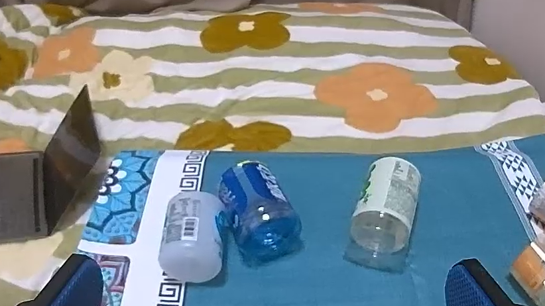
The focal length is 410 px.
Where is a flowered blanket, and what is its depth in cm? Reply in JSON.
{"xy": [212, 67], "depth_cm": 106.8}
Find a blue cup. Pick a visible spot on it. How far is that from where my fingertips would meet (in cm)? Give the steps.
Where the fingertips would meet: pixel (275, 250), depth ~ 13.1 cm
Blue cup: pixel (260, 213), depth ~ 38.4 cm
Ahead = object depth - fingertip depth = 38.4 - 13.1 = 25.3 cm
Right of the fingertips ~ -1.4 cm
Down from the fingertips ~ 3.1 cm
Distance = sqrt(ahead**2 + right**2 + down**2) = sqrt(25.3**2 + (-1.4)**2 + 3.1**2) = 25.5 cm
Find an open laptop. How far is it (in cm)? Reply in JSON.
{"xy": [27, 181], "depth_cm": 76.3}
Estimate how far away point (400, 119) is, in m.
0.899
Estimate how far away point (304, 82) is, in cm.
100.7
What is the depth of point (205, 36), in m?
1.180
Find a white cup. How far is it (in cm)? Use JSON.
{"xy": [191, 234], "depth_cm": 36.2}
